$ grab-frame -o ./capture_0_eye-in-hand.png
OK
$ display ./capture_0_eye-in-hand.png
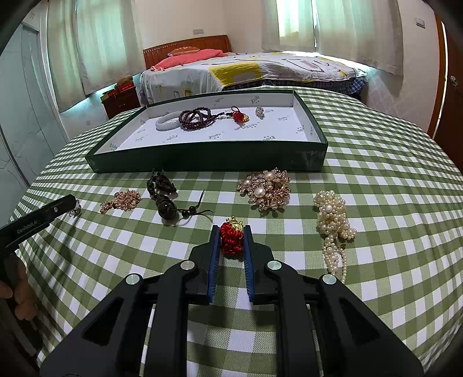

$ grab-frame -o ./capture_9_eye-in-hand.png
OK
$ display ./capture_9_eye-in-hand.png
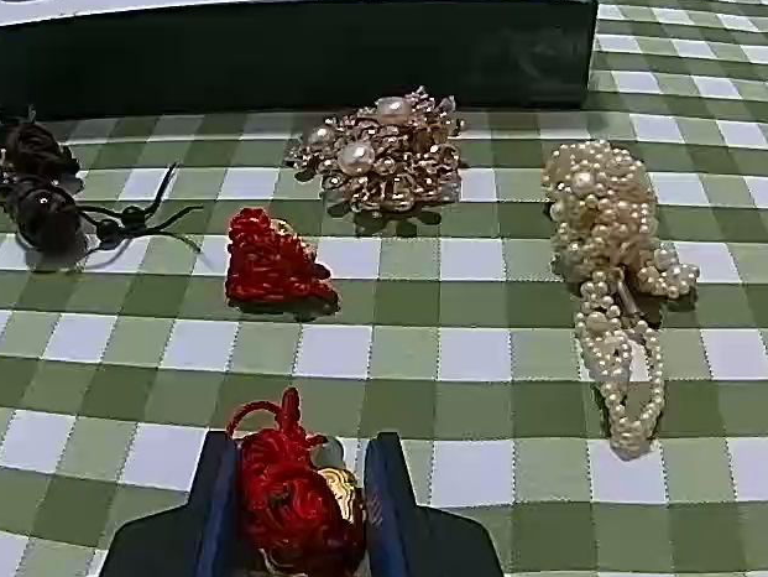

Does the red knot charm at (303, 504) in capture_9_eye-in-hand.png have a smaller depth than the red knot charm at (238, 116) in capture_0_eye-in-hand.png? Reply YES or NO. YES.
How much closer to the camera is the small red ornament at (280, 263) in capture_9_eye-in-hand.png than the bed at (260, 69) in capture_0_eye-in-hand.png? 0.437 m.
